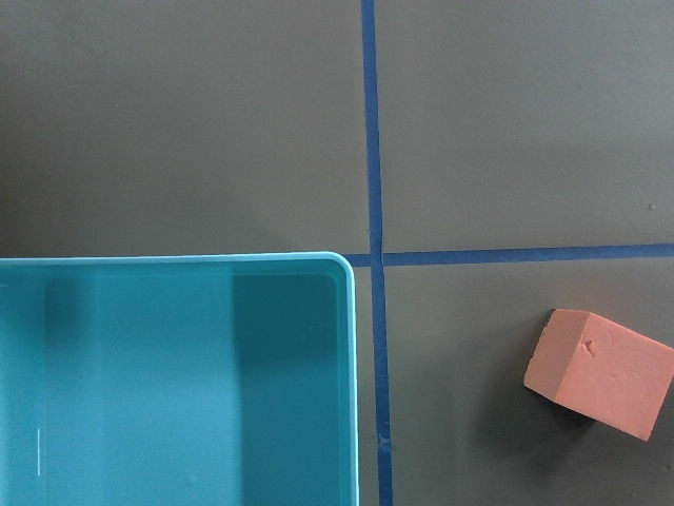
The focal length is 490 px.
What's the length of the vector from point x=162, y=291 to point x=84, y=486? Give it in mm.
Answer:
155
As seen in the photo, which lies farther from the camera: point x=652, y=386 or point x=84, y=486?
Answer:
point x=84, y=486
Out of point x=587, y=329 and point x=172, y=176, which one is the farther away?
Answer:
point x=172, y=176
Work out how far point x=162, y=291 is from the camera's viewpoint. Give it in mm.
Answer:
370
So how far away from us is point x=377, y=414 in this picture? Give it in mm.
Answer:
365
